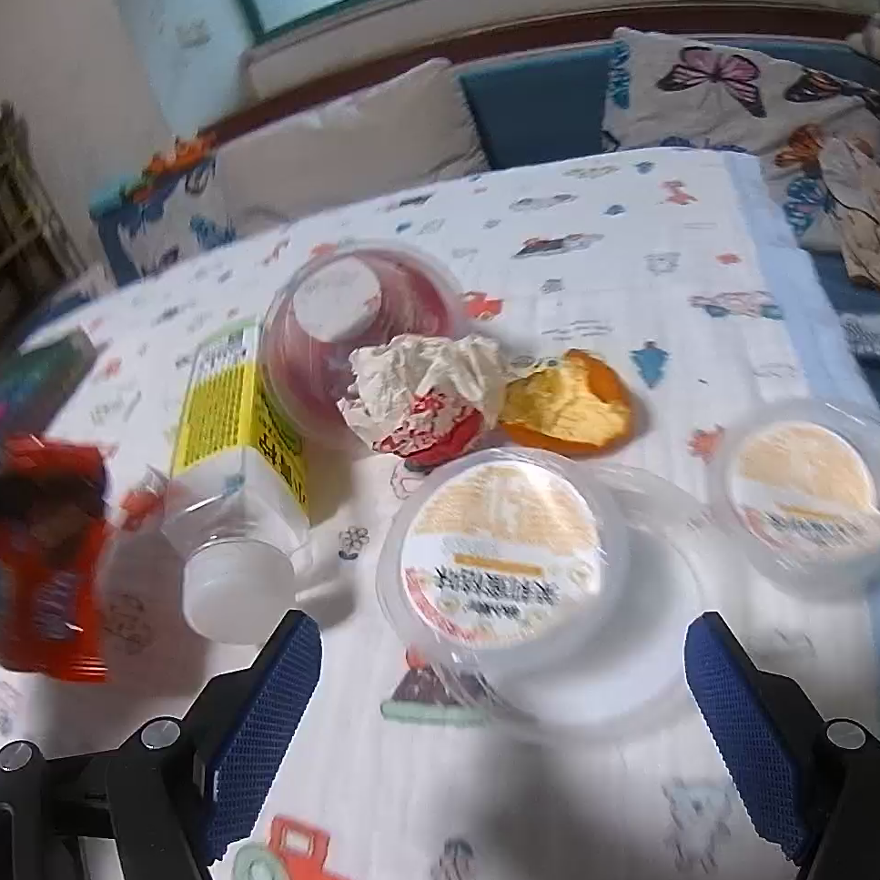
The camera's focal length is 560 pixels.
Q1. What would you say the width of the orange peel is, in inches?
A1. 2 in.

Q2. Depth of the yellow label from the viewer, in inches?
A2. 8 in.

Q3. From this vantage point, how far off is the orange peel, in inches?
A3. 8 in.

